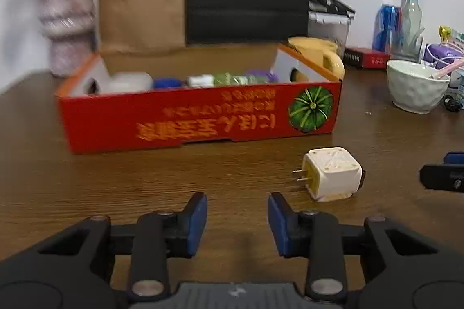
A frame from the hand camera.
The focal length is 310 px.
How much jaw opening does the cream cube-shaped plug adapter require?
Somewhere near 5.7 centimeters.
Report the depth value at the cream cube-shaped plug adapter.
Roughly 24.8 centimeters.
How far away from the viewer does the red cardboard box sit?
Roughly 33.1 centimeters.
